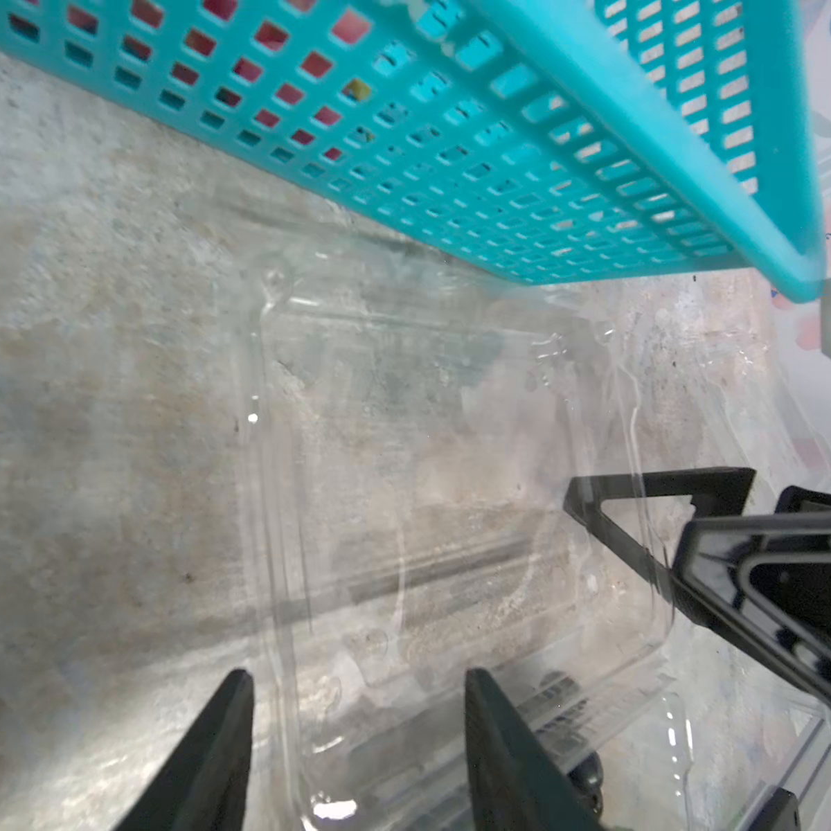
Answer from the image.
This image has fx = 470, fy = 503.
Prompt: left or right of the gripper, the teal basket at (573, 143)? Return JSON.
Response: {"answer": "right"}

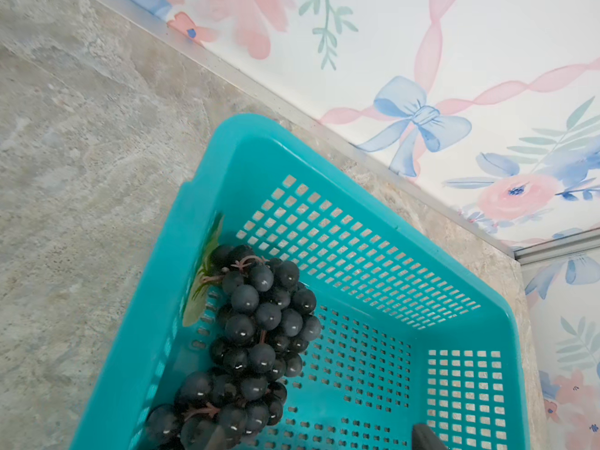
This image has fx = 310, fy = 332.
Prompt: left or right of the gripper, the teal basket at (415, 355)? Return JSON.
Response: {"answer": "right"}

